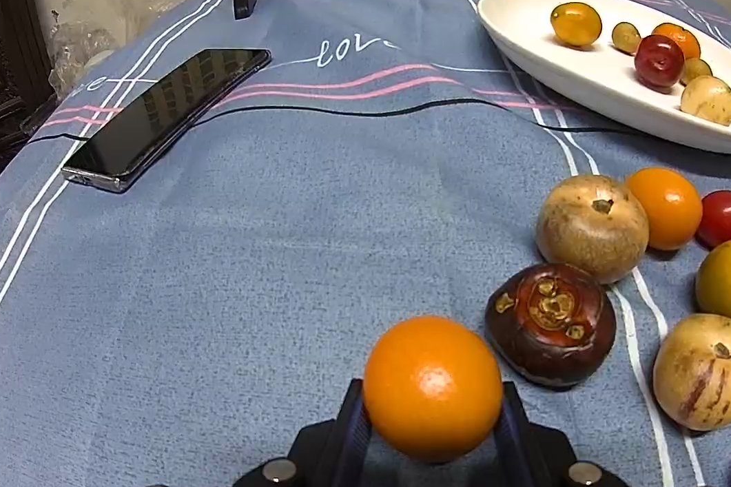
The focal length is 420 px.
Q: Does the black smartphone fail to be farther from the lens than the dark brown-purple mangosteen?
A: No
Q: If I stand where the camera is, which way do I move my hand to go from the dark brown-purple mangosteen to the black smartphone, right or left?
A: Left
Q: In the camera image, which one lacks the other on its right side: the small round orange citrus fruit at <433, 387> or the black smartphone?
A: The small round orange citrus fruit
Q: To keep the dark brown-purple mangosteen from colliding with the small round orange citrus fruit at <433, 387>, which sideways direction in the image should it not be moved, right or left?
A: Left
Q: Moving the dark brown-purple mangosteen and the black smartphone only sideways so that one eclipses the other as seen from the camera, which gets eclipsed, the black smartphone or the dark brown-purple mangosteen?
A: The black smartphone
